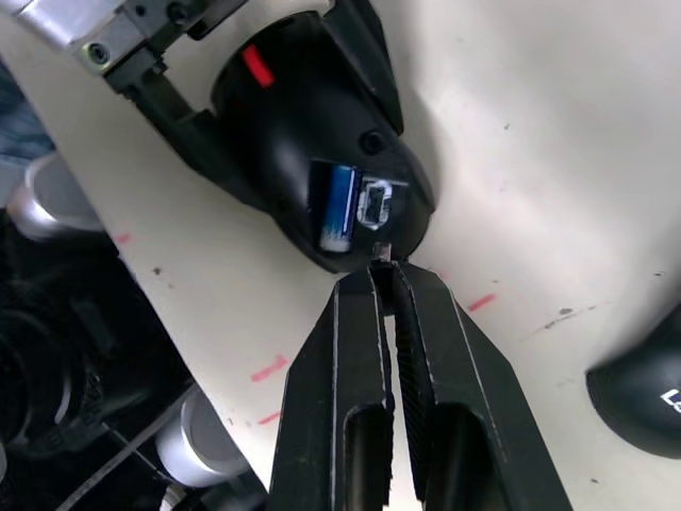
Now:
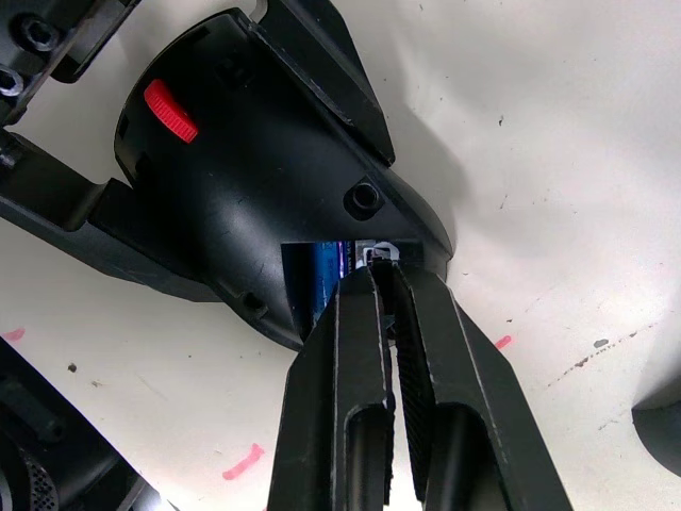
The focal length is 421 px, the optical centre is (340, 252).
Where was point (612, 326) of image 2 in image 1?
[575, 297]
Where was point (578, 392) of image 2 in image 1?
[543, 350]
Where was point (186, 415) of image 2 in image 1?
[232, 321]
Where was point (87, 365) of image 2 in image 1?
[167, 269]
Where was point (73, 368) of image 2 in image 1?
[157, 271]
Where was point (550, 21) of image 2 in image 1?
[549, 58]
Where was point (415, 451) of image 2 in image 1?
on the gripper
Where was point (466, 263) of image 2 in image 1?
[465, 229]
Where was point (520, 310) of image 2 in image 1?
[502, 273]
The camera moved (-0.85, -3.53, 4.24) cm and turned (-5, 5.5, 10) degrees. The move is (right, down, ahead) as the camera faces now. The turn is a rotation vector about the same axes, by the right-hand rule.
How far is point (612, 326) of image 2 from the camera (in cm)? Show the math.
Match in image 1: (575, 297)
Lens distortion: small
Without the rotation = (575, 297) rotated by (5, -5.5, -10) degrees = (525, 223)
Shift in y = 223 - 326 = -103 px
Pixels from centre = 223 - 252 = -29 px
Depth = (focal length * move down - pixels from centre * move ahead) / shift = (421 * (-3.53) - (-29) * 4.24) / (-103) = (-1486.13 - (-122.96)) / (-103) = -1363.17 / (-103) = 13.2 cm
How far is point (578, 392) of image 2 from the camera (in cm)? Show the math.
Match in image 1: (543, 350)
Lens distortion: small
Without the rotation = (543, 350) rotated by (5, -5.5, -10) degrees = (503, 278)
Shift in y = 278 - 392 = -114 px
Pixels from centre = 278 - 252 = 26 px
Depth = (focal length * move down - pixels from centre * move ahead) / shift = (421 * (-3.53) - 26 * 4.24) / (-114) = (-1486.13 - 110.24) / (-114) = -1596.37 / (-114) = 14.0 cm
